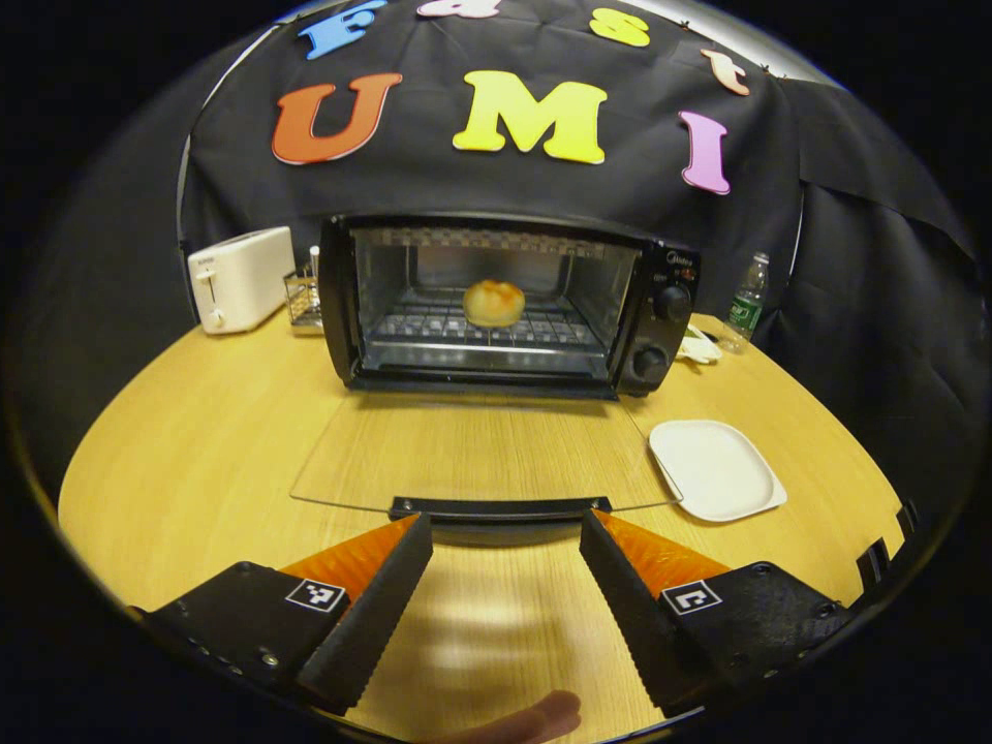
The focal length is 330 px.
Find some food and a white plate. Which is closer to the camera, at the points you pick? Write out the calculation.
Food: at (492, 298), depth ≈ 31.3 cm
White plate: at (726, 487), depth ≈ 21.8 cm
Depths: 21.8 < 31.3
Closer: white plate
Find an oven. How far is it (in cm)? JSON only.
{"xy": [584, 337], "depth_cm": 32.2}
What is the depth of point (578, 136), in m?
0.510
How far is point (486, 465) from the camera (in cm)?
23.8
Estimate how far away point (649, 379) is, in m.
0.291
